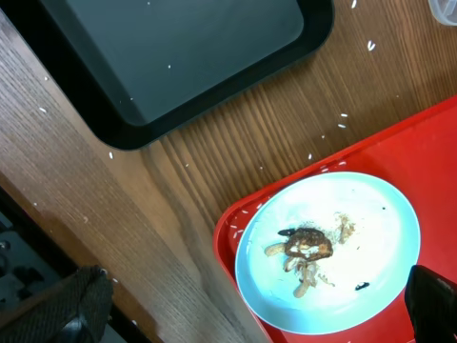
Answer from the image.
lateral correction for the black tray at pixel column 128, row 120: 4.2 inches to the left
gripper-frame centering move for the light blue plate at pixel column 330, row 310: 3.1 inches to the right / 8.3 inches down
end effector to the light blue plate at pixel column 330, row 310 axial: 6.5 inches
